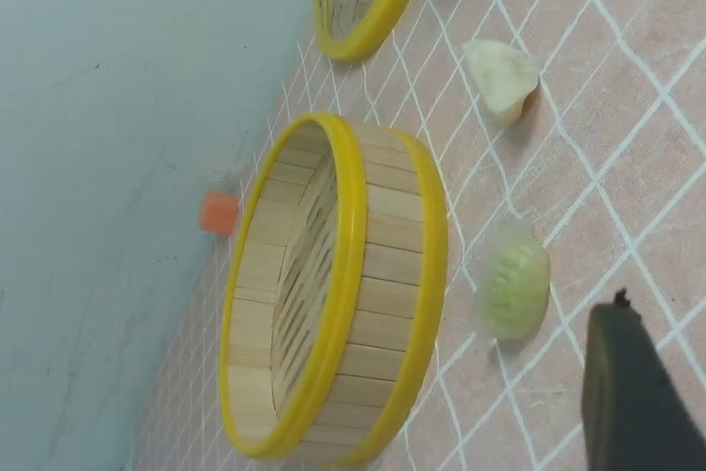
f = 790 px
Operator: In image pixels, stepping by dx = x of the steamer minus x of the pale green dumpling moves you which way, right or left?
Robot: left
Operator: In a vertically flipped version of this photo, is the pale green dumpling on the right or left?
Robot: right
